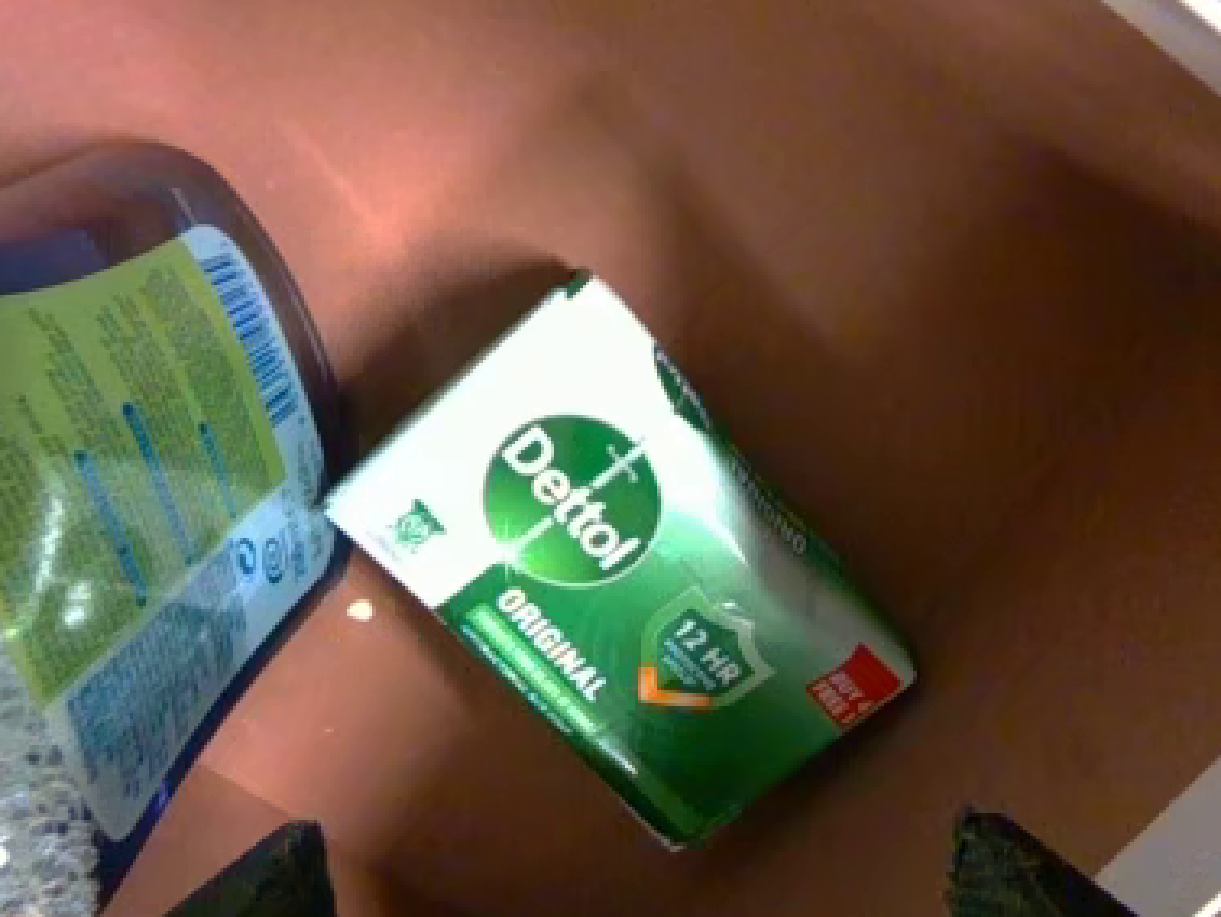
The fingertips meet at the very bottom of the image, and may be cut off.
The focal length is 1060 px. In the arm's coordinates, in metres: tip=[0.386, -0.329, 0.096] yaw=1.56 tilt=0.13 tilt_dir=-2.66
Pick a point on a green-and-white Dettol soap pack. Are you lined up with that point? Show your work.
Green-and-white Dettol soap pack: at (561, 503)
Spot straight below the gripper: (679, 558)
Error right in the image ≈ -0.018 m
Error up in the image ≈ 0.008 m
Image right, in the arm's axes = (cos(yaw), sin(yaw)) = (cos(1.56), sin(1.56)) = (0.011, 1.000)
Image up, in the arm's axes = (-sin(yaw), cos(yaw)) = (-1.000, 0.011)
Move = error right × image right + error up × image up = -0.018 × (0.011, 1.000) + 0.008 × (-1.000, 0.011) = (-0.008, -0.018) m
Target = tip + move = (0.386, -0.329) + (-0.008, -0.018) = (0.378, -0.347) m
Distance to move = √((-0.008)² + (-0.018)²) = 0.01970 m
Lined up (within 0.02 m)? 0.01970 < 0.02, so yes
